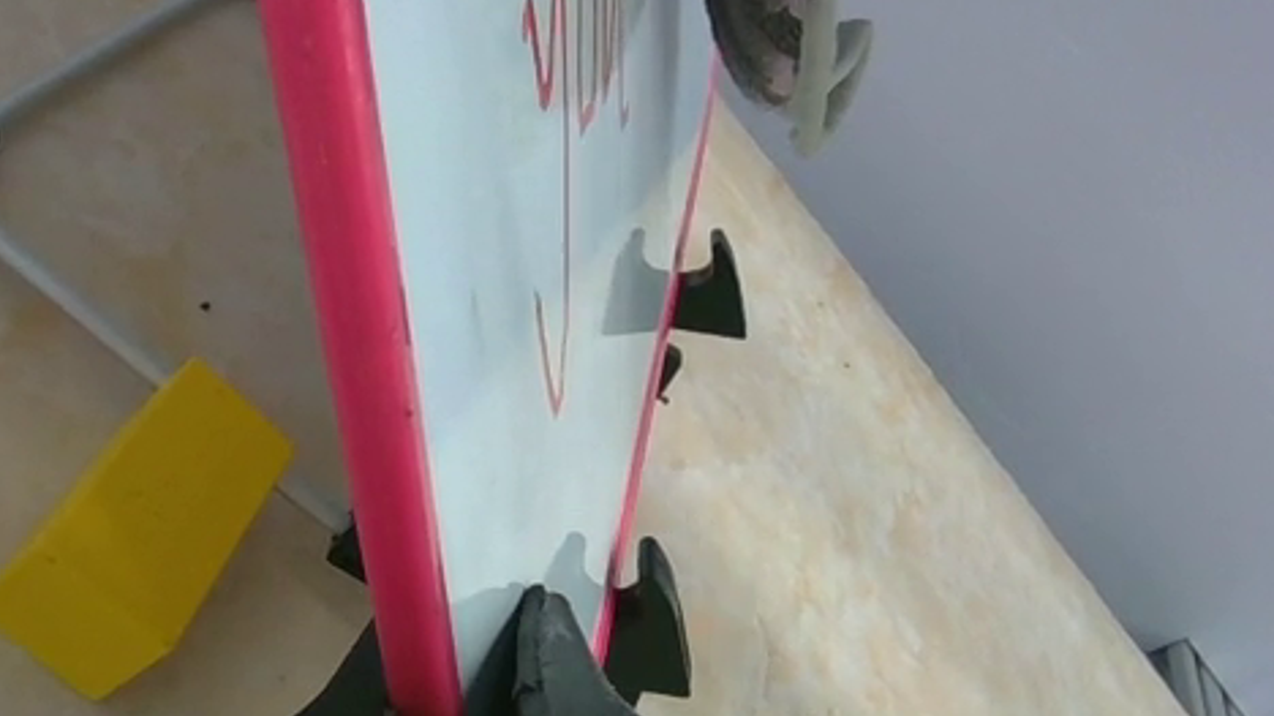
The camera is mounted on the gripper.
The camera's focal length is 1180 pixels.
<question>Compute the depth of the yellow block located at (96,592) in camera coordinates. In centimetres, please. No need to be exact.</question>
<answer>17 cm</answer>
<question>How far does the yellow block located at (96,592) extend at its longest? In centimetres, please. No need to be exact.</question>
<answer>6 cm</answer>
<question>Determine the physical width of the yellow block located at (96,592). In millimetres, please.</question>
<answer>25 mm</answer>
